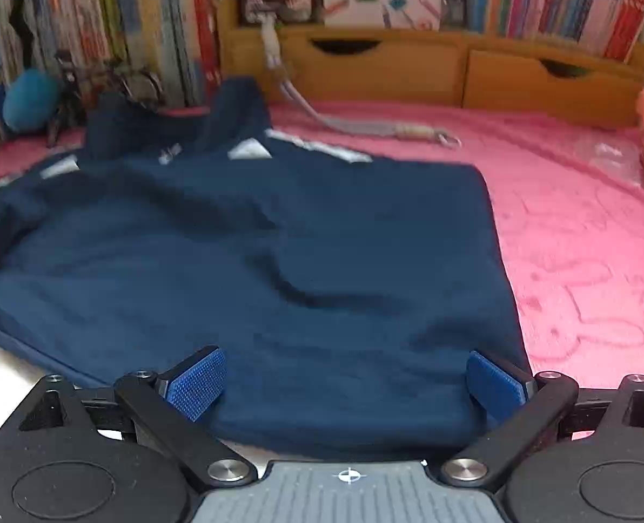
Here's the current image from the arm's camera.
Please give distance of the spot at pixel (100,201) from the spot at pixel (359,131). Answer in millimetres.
approximately 213 millimeters
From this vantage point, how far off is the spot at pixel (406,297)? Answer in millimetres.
approximately 175 millimeters
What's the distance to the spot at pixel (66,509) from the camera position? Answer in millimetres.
approximately 41 millimeters
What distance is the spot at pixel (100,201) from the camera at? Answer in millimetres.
approximately 232 millimeters
